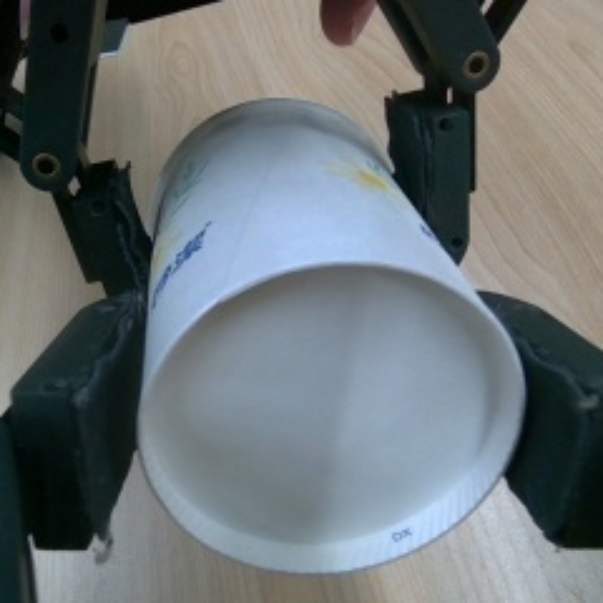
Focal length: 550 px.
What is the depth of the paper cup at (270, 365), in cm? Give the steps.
Physical size ~ 4.9 cm
Opposite edges: (141, 455), (440, 247)
Apparent size = sqrt((440 - 141)**2 + (455 - 247)**2) = 364 px
Depth = focal length * physical size / apparent size = 550 * 4.9 / 364 = 7.4 cm
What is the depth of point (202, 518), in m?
0.078
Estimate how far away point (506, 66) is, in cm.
31.0
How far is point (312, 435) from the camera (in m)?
0.075
